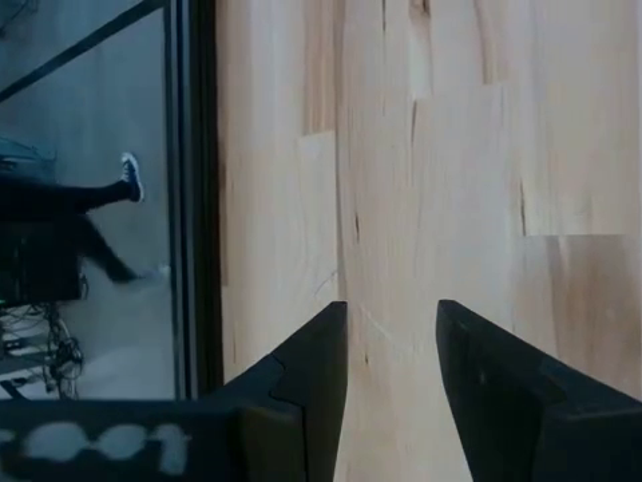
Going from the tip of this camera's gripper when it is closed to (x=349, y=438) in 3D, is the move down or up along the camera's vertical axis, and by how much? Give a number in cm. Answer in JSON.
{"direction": "down", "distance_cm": 8.1}

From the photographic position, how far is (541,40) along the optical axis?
0.158 meters

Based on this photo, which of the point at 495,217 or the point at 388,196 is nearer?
the point at 495,217

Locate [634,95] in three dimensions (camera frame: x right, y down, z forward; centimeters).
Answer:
(10.7, -5.0, 13.9)

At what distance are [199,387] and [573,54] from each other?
0.869 feet

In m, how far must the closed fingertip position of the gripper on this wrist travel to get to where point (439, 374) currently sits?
0.094

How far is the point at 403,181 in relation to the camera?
0.198m

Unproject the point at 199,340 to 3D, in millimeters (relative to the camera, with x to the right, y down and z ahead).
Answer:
(-76, 63, 280)

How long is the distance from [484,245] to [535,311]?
0.032 metres

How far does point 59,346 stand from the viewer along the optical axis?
2.592 metres

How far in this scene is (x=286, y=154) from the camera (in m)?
0.246

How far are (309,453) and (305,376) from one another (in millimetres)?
11

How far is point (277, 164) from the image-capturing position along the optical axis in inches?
9.87

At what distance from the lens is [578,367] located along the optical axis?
0.495 ft

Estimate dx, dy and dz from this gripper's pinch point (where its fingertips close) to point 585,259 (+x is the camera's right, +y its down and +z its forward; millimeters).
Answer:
(77, -14, 41)

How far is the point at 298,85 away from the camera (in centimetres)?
23.9

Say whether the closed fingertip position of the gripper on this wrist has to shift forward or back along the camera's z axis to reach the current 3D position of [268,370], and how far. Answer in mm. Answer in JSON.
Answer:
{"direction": "back", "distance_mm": 38}

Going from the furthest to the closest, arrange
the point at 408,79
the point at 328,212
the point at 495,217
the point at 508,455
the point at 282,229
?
the point at 282,229 → the point at 328,212 → the point at 408,79 → the point at 495,217 → the point at 508,455

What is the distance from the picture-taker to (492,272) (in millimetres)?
171

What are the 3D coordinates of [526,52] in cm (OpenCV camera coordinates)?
(8.0, -7.3, 16.2)

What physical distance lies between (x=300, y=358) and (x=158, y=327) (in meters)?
2.010

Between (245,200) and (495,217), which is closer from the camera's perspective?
(495,217)

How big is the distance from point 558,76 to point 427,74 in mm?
55

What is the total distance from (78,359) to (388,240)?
8.912ft

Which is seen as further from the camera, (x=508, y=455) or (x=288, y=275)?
(x=288, y=275)

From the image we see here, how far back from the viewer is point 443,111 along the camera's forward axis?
0.605 feet

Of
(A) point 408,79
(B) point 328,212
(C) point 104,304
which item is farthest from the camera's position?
(C) point 104,304
